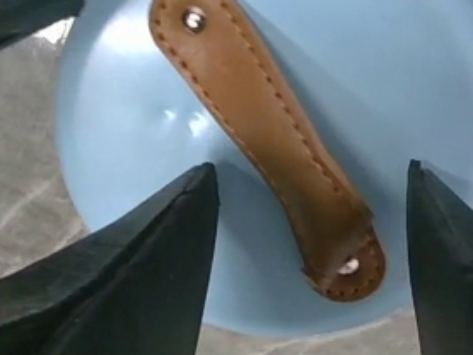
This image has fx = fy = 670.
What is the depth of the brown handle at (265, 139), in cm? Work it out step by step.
True span ≈ 1.6 cm
Endpoints: (243, 154), (306, 114)
Span in the image = √((306 − 243)² + (154 − 114)²) = 75 px
Distance from the camera = focal length × true span / span in the image = 670 × 1.6 / 75 = 14.3 cm
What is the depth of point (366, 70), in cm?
14.3
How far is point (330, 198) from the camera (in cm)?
13.8
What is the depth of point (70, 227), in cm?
33.6
